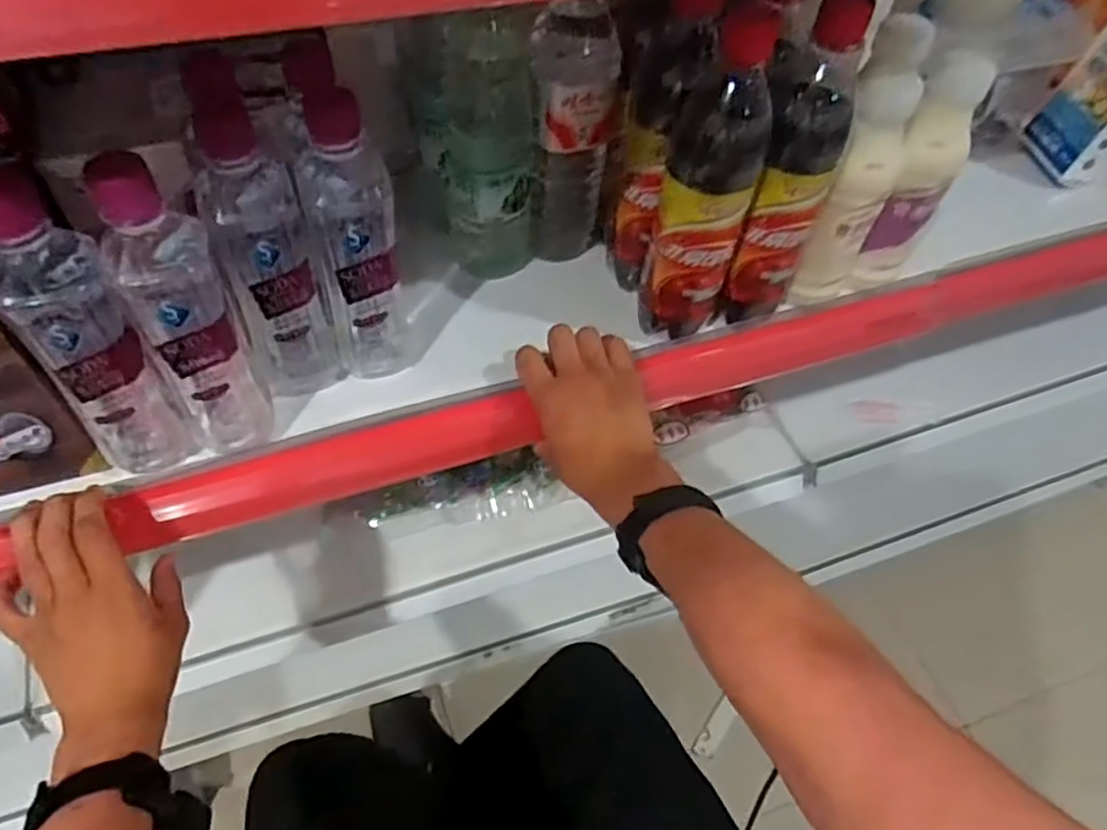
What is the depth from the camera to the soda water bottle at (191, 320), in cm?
42.7
